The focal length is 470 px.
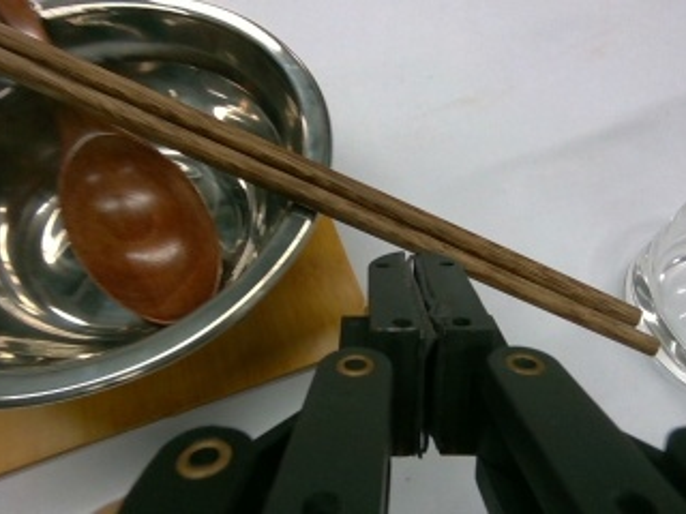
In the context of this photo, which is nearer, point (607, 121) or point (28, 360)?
point (28, 360)

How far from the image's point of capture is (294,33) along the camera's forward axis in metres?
0.230

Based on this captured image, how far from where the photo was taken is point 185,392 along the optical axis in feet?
0.479

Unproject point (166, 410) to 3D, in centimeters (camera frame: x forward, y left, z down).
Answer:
(14.4, 5.3, 4.7)

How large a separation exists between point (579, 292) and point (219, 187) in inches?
4.92

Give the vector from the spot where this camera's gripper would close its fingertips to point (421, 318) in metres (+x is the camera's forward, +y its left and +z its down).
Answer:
(-0.030, 0.003, 0.003)

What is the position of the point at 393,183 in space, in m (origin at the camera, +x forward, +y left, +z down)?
(0.187, -0.021, -0.030)

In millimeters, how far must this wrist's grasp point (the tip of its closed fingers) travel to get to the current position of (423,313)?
28

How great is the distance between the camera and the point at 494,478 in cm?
6.8

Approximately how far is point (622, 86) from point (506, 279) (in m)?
0.169

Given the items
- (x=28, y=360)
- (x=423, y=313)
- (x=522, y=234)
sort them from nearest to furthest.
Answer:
(x=423, y=313) < (x=28, y=360) < (x=522, y=234)

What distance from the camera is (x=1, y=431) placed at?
0.142m

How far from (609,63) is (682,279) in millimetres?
121

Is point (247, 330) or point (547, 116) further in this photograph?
point (547, 116)

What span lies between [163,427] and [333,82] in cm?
15.8

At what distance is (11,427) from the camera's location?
142 mm

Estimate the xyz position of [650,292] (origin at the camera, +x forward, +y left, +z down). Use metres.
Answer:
(0.152, -0.105, 0.012)

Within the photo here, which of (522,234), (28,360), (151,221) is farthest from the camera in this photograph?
(522,234)

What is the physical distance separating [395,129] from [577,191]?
80 mm

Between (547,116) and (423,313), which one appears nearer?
(423,313)

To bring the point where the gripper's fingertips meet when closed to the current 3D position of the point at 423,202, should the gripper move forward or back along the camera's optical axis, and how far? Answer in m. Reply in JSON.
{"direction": "forward", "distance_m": 0.070}

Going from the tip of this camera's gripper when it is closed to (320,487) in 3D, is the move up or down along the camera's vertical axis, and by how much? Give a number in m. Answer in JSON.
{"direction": "down", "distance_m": 0.016}

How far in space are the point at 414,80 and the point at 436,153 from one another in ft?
0.144

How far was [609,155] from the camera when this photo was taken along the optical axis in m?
0.194

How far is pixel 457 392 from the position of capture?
7.7 centimetres

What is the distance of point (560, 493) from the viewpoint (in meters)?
0.047

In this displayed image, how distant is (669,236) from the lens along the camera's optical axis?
0.157 meters
